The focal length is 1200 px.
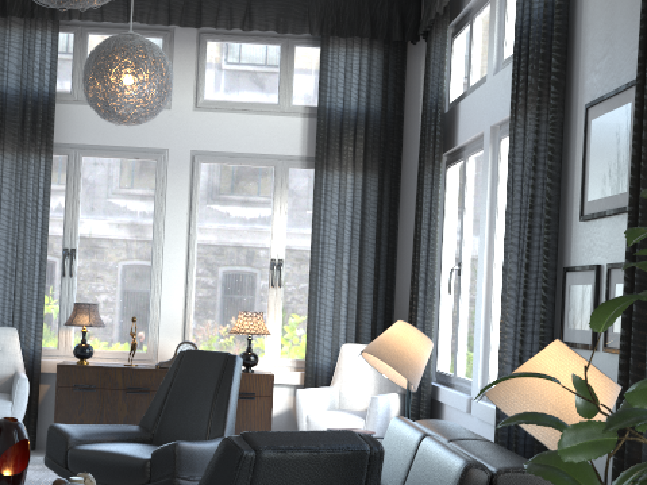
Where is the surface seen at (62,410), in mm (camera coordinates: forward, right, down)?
(7545, -1668, 1071)

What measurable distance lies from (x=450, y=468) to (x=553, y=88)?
198 cm

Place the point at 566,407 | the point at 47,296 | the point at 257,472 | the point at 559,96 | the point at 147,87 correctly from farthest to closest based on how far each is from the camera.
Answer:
1. the point at 47,296
2. the point at 147,87
3. the point at 559,96
4. the point at 566,407
5. the point at 257,472

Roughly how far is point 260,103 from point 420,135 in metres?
1.14

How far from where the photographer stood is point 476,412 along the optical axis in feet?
20.9

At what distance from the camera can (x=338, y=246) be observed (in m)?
8.11

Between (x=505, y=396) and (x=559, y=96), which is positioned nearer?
(x=505, y=396)

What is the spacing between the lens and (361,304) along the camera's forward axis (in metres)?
8.10

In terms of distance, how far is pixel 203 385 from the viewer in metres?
5.88

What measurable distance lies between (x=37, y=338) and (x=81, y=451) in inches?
102

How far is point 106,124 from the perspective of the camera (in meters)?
8.15

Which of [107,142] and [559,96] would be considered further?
[107,142]

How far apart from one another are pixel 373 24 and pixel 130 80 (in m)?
2.33

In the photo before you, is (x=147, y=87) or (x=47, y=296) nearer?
(x=147, y=87)

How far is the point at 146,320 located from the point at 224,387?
8.02ft

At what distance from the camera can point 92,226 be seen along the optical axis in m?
8.13

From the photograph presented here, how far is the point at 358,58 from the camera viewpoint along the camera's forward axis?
8.23 m

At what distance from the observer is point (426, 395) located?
24.2 feet

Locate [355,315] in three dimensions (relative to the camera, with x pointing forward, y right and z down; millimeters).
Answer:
(8123, 217, 495)

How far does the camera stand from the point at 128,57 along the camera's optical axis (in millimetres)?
6448

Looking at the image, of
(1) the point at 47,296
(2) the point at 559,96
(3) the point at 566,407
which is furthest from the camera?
(1) the point at 47,296

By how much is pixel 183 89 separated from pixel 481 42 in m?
2.15

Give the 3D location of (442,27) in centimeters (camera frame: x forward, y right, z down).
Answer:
(759, 74, -134)
